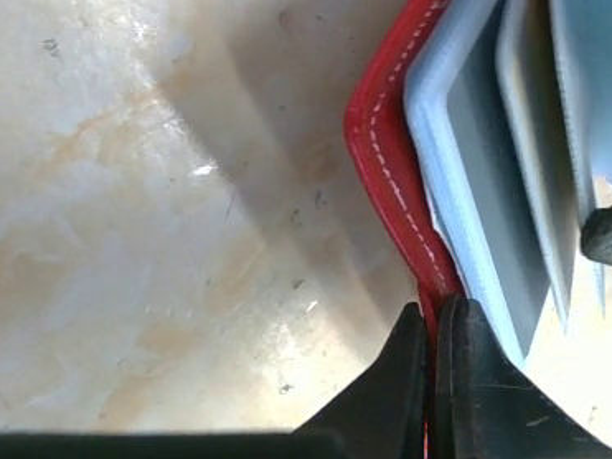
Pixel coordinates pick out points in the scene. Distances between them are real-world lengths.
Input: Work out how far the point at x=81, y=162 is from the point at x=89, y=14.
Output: ~2.4 centimeters
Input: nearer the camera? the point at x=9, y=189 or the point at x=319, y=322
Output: The point at x=9, y=189, by the look of it.
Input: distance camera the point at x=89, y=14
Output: Looks like 11.8 centimeters.
